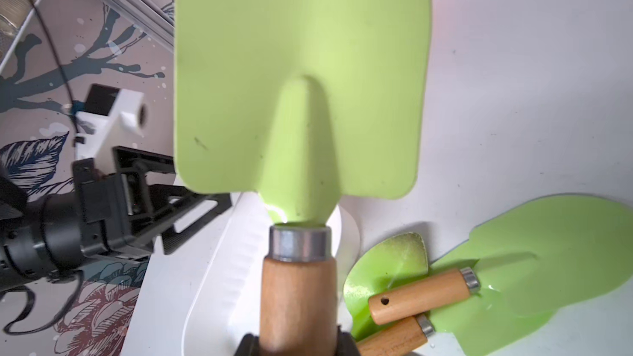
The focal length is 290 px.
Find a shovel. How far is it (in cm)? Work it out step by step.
Pixel: (301, 34)
Endpoints: (185, 183), (412, 184)
Apparent size = √((412 - 185)² + (184 - 183)²) = 227 px
Real size ≈ 6.2 cm
Distance from the camera = focal length × real size / apparent size = 290 × 6.2 / 227 = 7.9 cm
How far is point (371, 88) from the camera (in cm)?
7.8
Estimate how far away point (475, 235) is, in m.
0.249
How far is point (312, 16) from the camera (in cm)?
7.6
